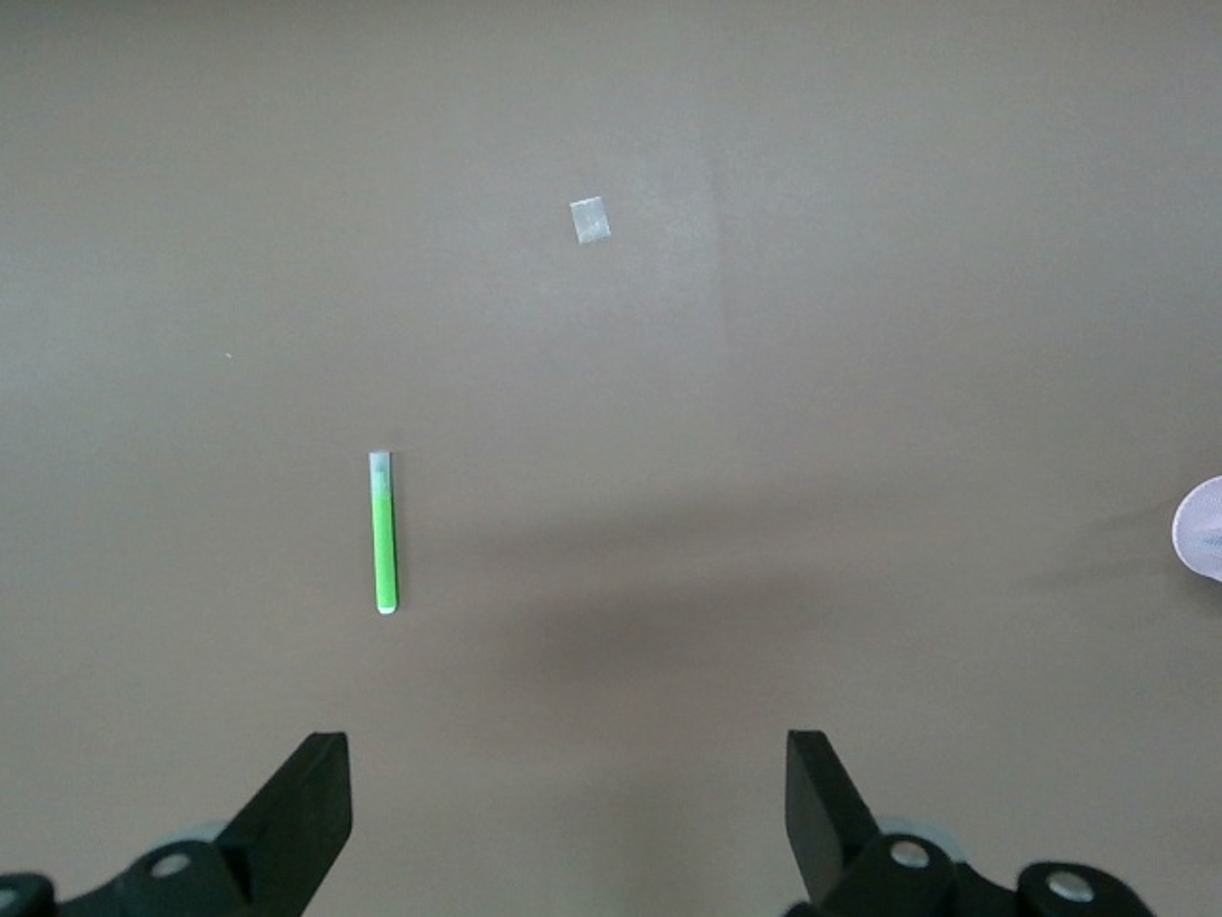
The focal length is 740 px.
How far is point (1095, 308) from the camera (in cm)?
54.0
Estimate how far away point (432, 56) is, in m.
0.538
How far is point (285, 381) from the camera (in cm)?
58.3
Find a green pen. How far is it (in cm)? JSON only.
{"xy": [379, 459], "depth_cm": 58.7}
